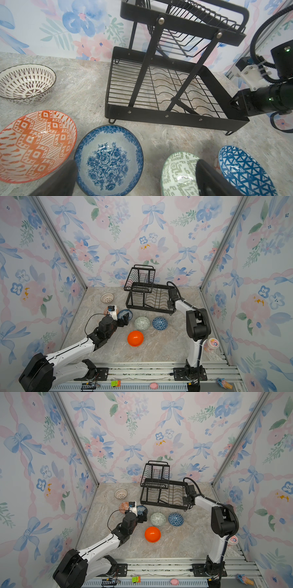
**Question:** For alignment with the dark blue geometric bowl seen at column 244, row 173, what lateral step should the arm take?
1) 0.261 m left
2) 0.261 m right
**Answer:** 2

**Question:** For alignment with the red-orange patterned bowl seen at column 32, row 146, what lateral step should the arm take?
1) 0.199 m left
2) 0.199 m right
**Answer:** 1

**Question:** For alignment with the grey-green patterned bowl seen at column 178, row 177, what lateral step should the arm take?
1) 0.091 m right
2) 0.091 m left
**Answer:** 1

